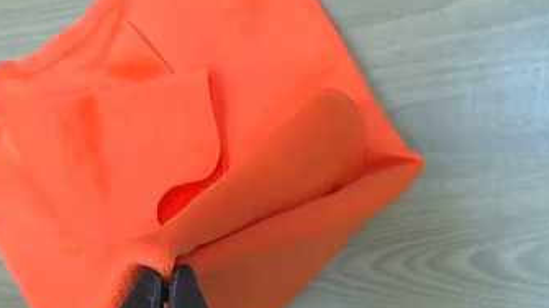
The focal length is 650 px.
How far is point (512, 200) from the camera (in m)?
0.309
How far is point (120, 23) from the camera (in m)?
0.382
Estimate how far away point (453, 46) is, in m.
0.316
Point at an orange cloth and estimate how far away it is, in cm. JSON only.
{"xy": [202, 126], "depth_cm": 35.7}
